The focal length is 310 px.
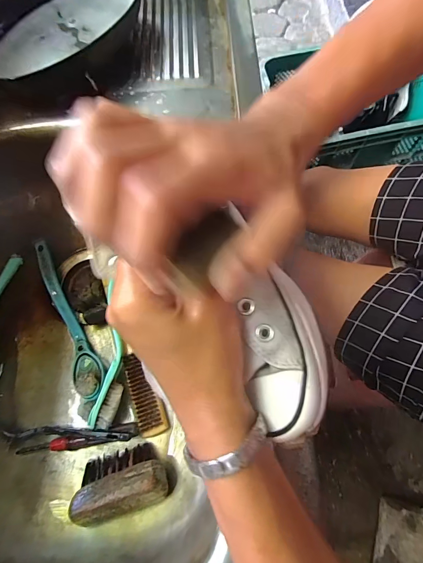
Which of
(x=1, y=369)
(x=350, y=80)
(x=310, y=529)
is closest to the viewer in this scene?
(x=310, y=529)

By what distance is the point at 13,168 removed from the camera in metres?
0.398

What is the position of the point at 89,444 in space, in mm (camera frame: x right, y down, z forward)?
(-140, 188, 352)

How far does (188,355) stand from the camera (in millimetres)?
171

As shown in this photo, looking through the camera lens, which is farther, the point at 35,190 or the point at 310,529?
the point at 35,190

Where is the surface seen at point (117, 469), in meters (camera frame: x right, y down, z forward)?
(-0.100, 0.201, 0.327)

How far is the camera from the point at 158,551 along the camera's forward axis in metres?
0.279

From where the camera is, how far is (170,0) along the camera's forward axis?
1.420 feet

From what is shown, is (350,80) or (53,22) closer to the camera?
(350,80)

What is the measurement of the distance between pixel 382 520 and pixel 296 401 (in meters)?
0.812

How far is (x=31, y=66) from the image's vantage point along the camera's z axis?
35.9cm

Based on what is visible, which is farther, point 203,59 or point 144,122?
point 203,59

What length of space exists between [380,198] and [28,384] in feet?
1.786

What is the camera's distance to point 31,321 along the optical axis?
40.9 centimetres

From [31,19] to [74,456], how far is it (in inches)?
21.32

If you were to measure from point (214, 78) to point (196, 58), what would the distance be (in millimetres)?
39

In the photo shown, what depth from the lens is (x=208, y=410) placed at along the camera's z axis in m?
0.174

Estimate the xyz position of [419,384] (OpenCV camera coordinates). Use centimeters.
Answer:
(24.9, 12.4, 36.7)

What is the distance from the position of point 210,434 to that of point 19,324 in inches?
13.63

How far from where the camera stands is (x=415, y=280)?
0.388m

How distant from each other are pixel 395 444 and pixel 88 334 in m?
0.847

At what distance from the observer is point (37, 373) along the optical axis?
387 mm

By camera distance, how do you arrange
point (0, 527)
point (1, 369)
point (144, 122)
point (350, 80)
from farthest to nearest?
1. point (1, 369)
2. point (0, 527)
3. point (350, 80)
4. point (144, 122)
